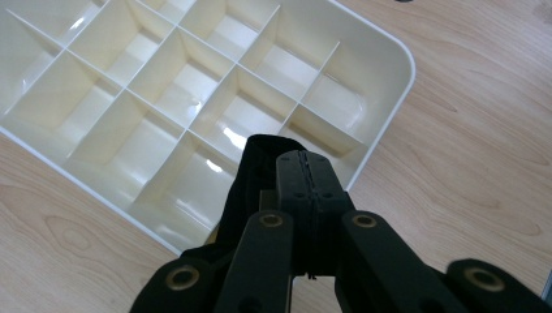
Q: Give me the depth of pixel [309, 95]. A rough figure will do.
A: 26 cm
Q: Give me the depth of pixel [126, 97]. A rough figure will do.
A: 22 cm
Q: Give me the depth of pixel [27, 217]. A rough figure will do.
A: 24 cm
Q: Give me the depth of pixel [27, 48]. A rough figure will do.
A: 25 cm
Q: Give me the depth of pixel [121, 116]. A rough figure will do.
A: 23 cm
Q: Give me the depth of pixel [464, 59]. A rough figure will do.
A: 28 cm
